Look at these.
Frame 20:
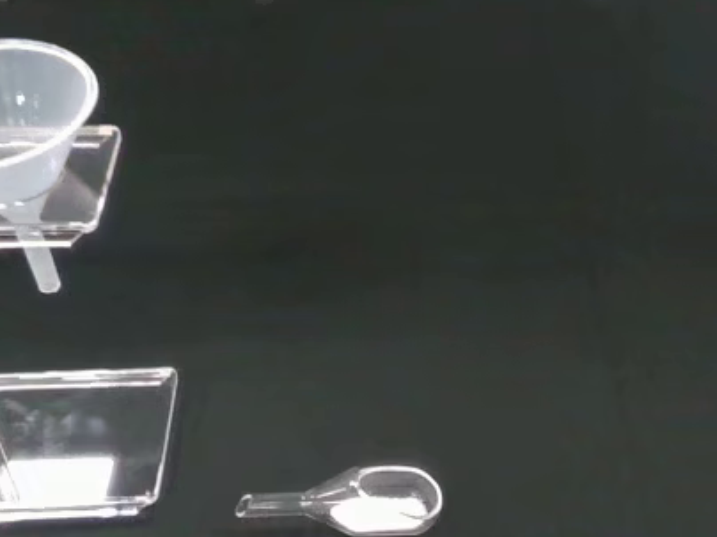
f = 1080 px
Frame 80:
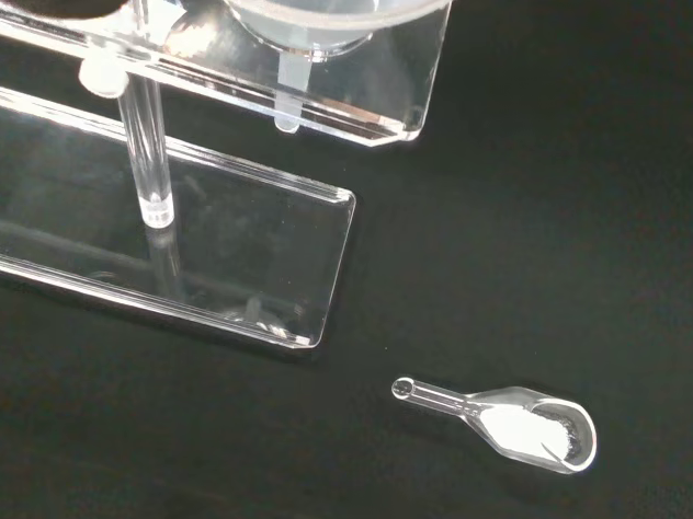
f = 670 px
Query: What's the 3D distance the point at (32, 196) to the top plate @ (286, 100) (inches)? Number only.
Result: 8.6
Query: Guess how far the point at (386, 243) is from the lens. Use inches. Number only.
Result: 14.8
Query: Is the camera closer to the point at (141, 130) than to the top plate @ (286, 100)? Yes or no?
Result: no
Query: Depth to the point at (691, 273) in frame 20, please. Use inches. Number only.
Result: 27.8
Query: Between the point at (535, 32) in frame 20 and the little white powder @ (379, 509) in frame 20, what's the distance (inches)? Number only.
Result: 20.4
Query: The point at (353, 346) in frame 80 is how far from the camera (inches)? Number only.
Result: 13.8
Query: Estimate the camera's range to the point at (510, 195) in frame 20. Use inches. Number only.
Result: 30.3
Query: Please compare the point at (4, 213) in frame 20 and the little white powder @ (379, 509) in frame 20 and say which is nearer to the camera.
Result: point at (4, 213) in frame 20
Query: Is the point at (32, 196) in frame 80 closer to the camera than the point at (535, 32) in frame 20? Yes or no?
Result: yes
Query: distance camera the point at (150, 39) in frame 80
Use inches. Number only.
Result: 7.2
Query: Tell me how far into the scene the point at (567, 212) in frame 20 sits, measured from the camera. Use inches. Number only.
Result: 29.7
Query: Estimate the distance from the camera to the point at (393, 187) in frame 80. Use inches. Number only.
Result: 15.4
